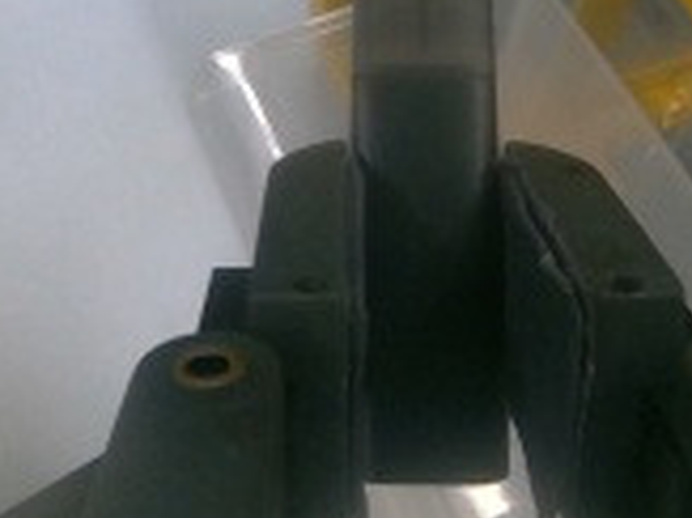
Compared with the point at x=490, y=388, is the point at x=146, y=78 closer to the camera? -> No
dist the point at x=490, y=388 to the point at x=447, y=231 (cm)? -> 1.7
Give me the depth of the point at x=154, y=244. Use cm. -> 37.6
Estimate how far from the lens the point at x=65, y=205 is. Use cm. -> 38.1
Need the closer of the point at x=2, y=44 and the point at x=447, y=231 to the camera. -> point at x=447, y=231
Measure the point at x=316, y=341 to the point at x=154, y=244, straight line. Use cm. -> 31.2
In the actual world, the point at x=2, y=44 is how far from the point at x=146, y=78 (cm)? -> 7.0
